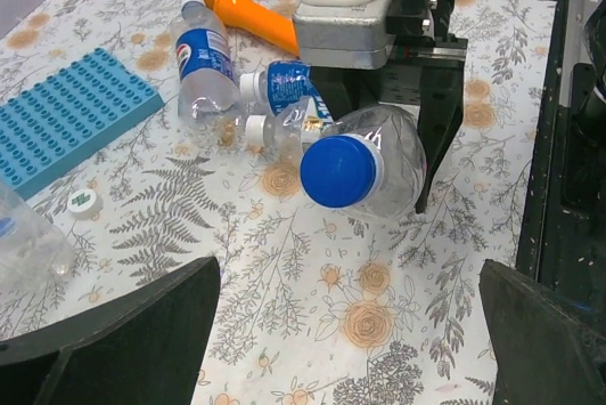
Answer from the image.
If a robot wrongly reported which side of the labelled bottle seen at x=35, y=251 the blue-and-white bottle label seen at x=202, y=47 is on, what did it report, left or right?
left

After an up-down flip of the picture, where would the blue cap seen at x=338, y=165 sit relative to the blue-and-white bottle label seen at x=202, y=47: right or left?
right

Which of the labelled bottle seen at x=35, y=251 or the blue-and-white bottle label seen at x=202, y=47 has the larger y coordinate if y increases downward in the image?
the labelled bottle

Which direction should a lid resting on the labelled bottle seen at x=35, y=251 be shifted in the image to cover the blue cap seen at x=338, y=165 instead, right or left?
right

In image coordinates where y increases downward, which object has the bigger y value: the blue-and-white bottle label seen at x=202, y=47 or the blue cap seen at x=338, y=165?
the blue cap

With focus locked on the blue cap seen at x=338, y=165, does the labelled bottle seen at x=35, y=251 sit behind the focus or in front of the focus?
behind the focus

